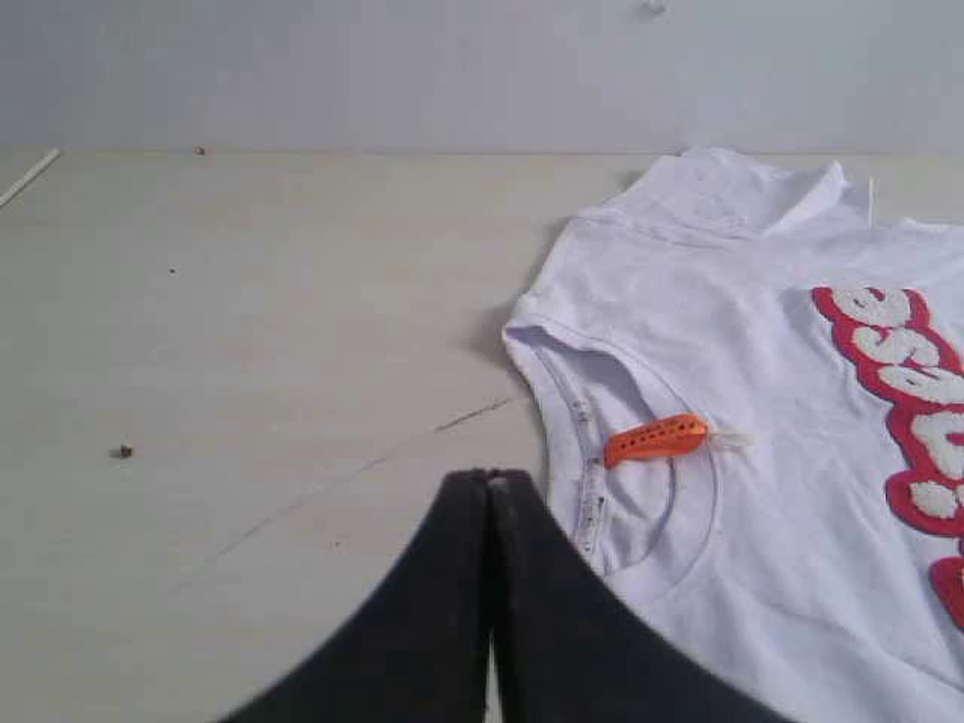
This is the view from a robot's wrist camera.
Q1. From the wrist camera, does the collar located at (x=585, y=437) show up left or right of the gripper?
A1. Right

